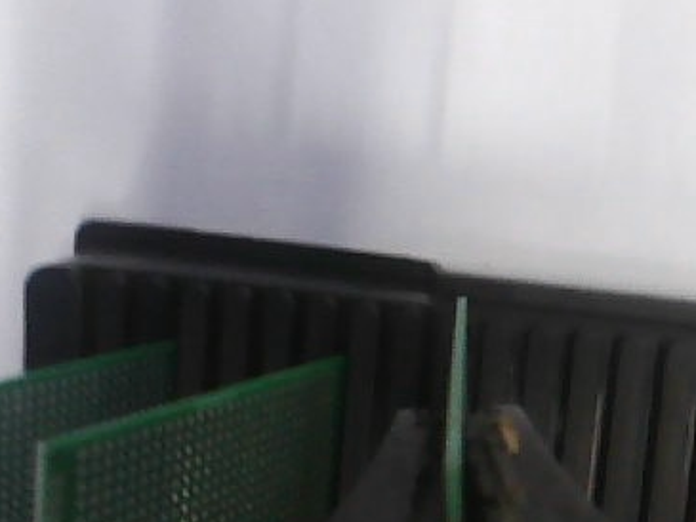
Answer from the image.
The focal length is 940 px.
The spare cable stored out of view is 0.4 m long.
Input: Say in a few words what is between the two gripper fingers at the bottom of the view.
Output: A thin green board, seen edge-on
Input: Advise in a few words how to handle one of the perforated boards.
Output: Grip gently and keep it aligned with the slots
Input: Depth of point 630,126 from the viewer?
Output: 22.1 cm
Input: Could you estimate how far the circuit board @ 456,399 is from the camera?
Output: 12.0 cm
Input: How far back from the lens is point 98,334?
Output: 21.2 cm
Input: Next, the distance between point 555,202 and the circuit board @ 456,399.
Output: 11.5 cm
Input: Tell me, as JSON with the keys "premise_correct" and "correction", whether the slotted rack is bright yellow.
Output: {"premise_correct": false, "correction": "The slotted rack is black, not bright yellow."}
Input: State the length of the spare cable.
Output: 0.4 m
